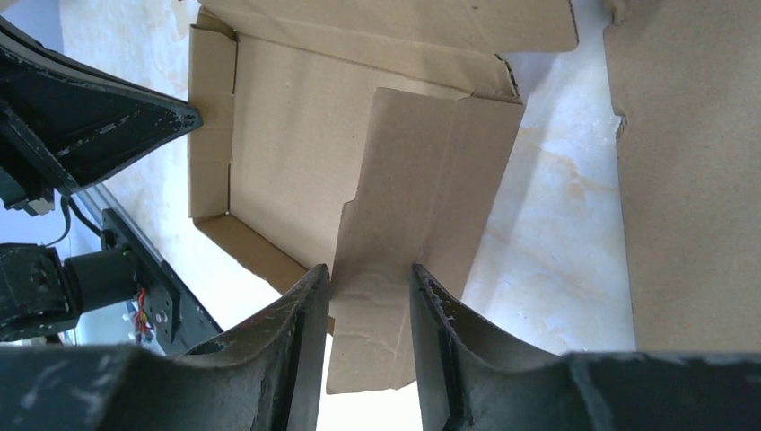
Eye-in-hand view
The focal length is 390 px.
Input: How far must you still advance to be level with the box at (x=355, y=98)? I need it in centimeters. Roughly is fine.
Output: approx. 9 centimeters
Input: Does the hand's line of travel pass the box at (x=355, y=98) at a distance of 4.4 centimeters or less? Yes or no?
Output: yes
